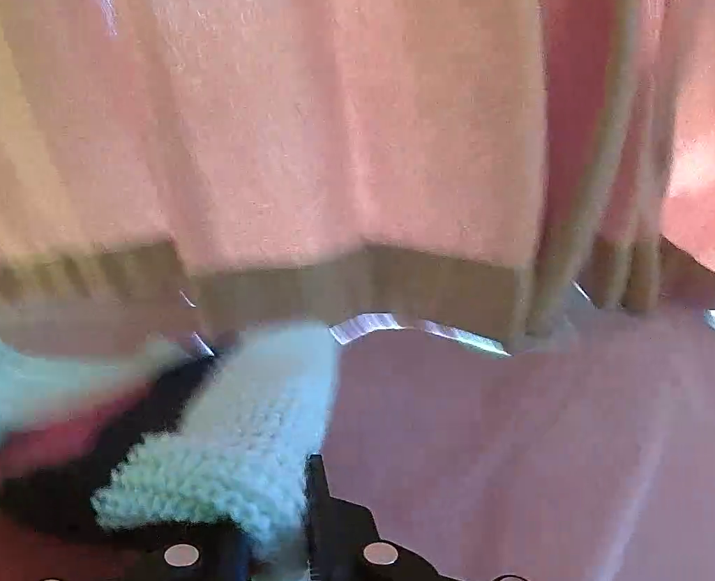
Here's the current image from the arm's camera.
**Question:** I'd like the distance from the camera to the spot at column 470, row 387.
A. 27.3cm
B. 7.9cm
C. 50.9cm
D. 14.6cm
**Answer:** A.

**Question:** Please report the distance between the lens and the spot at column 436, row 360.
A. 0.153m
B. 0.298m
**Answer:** B.

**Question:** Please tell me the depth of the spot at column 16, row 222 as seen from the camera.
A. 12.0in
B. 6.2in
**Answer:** A.

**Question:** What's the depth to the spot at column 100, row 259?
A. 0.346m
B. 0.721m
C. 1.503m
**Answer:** A.

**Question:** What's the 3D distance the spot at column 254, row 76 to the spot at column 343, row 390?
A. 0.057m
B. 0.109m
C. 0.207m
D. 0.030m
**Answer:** C.

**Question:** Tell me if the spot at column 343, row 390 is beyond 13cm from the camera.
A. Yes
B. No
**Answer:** A.

